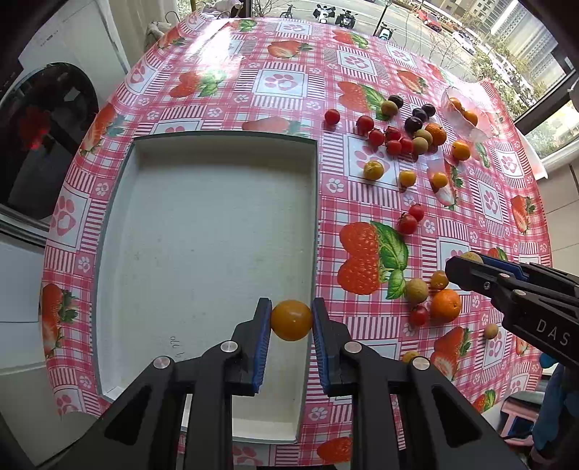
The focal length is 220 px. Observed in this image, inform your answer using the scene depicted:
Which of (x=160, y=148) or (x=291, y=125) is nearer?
(x=160, y=148)

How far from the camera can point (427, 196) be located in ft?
0.82

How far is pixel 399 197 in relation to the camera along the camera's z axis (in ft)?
0.80

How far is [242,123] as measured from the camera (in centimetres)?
24.1

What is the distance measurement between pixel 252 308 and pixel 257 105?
24.7 centimetres

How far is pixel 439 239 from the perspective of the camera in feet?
0.78

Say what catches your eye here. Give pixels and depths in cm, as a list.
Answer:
- grey tray (203, 231): 20.5 cm
- yellow cherry tomato (291, 320): 10.9 cm

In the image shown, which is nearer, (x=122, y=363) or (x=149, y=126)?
(x=122, y=363)

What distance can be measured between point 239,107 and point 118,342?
0.32m

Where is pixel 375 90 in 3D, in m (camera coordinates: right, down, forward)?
(0.137, -0.255, 0.283)

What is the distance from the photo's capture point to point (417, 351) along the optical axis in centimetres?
20.7

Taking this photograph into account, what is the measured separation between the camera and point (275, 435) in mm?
153

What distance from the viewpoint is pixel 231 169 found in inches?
8.74

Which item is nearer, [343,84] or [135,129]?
[135,129]

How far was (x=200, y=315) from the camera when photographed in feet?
0.62

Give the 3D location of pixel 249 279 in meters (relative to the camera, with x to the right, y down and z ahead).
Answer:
(-0.039, 0.030, 0.201)

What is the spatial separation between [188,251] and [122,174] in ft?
0.38

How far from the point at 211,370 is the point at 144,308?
17.3 centimetres
